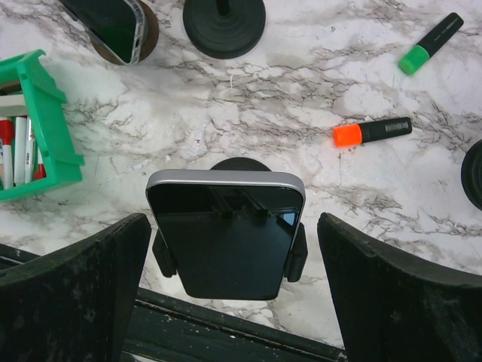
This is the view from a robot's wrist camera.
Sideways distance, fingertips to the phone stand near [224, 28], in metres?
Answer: 0.017 m to the left
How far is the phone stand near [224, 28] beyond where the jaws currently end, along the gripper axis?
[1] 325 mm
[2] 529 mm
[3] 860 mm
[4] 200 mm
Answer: [1] 325 mm
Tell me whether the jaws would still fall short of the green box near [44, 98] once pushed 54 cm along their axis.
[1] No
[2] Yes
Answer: [1] No
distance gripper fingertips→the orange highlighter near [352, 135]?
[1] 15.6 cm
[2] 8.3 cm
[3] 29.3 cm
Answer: [3] 29.3 cm
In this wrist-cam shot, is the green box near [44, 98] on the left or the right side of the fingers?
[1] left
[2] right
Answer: [1] left
